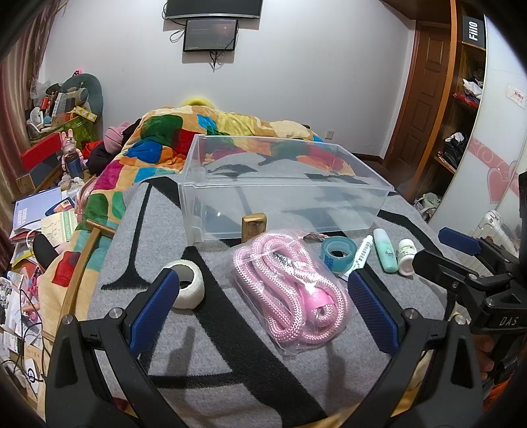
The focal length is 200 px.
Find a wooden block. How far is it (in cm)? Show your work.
Pixel: (253, 223)
Edges: (241, 227), (266, 227)
Apparent span = 266 - 241 = 25 px
True span ≈ 2.5 cm
Distance from the camera = focal length * true span / apparent span = 200 * 2.5 / 25 = 20.0 cm
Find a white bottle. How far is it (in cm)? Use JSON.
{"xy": [407, 252], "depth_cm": 19.3}
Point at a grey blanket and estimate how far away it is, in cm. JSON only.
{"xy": [213, 361], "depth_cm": 11.4}
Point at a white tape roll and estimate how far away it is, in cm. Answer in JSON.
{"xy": [191, 296], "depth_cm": 14.0}
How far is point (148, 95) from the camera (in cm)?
125.6
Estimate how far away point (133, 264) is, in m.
0.171
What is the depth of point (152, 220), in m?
0.226
